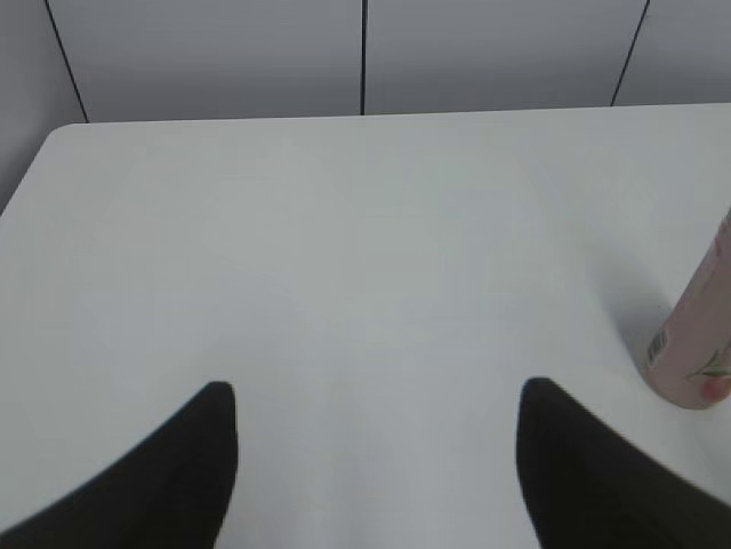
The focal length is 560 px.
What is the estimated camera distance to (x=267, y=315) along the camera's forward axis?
47.1cm

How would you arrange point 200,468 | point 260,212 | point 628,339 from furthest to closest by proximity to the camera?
1. point 260,212
2. point 628,339
3. point 200,468

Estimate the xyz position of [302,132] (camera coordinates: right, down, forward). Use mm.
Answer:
(-77, -150, 683)

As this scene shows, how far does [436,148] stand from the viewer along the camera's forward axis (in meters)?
0.667

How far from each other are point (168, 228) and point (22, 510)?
0.889 feet

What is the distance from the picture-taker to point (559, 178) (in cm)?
62.9

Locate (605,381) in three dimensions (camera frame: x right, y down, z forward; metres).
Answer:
(0.184, 0.096, 0.433)

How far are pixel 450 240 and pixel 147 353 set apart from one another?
0.948 feet

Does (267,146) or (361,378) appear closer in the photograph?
(361,378)

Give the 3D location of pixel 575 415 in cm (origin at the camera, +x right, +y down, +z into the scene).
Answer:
(3.7, 2.8, 10.0)

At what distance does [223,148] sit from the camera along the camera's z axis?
0.654m

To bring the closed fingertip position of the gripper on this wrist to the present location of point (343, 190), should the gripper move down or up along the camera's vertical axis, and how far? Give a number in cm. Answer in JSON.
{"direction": "up", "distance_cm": 10.5}

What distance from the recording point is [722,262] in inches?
13.76

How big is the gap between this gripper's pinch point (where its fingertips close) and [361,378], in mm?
313

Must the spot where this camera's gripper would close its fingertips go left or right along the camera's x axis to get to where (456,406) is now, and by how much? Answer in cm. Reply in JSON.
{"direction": "right", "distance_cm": 6.4}

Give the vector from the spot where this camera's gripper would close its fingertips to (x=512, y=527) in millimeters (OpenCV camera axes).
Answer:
(88, 133, 231)

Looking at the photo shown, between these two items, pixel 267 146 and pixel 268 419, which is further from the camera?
pixel 267 146

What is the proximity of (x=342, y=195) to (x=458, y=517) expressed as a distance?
0.342 meters

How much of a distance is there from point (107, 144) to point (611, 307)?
561mm

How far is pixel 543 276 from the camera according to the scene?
516 millimetres

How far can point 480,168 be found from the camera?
0.639 metres

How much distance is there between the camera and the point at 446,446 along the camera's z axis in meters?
0.389

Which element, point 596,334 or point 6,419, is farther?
point 596,334

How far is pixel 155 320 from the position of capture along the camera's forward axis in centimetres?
46.4

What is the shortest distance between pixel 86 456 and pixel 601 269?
1.468ft

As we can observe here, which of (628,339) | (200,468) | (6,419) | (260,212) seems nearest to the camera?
(200,468)

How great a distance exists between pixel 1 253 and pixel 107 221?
0.304 feet
